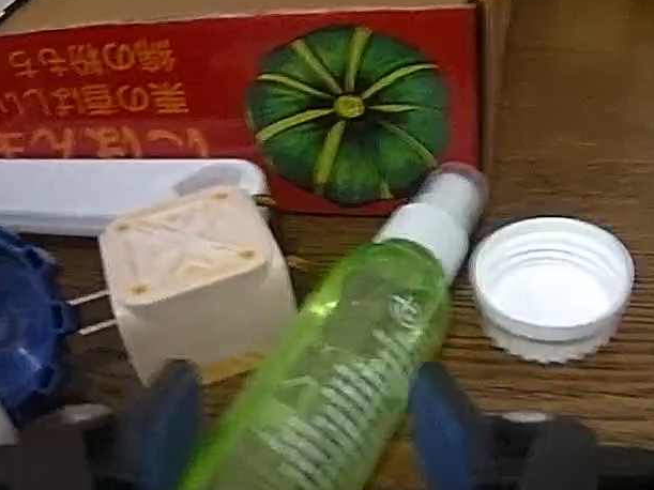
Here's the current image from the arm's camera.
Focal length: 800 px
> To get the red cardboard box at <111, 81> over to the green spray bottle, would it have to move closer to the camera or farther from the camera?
closer
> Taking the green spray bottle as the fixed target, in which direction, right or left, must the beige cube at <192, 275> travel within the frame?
right
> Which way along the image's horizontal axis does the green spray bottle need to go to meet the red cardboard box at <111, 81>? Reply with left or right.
left
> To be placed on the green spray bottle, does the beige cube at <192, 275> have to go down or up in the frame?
down
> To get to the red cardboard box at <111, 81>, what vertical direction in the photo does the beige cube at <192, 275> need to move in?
up
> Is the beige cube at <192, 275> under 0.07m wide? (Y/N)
Y
